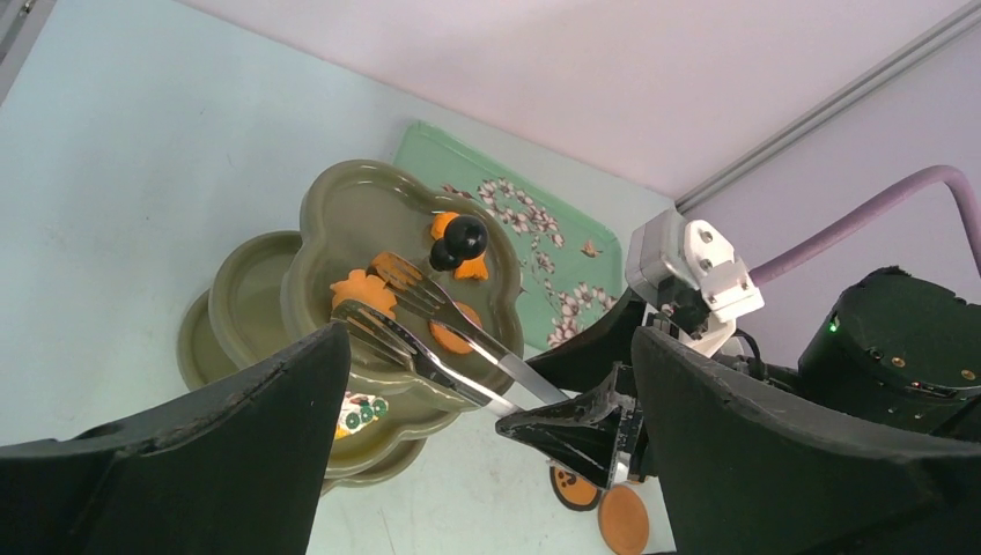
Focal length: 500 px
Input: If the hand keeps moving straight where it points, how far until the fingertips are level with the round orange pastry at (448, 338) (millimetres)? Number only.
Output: 112
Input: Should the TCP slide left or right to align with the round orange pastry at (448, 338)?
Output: left
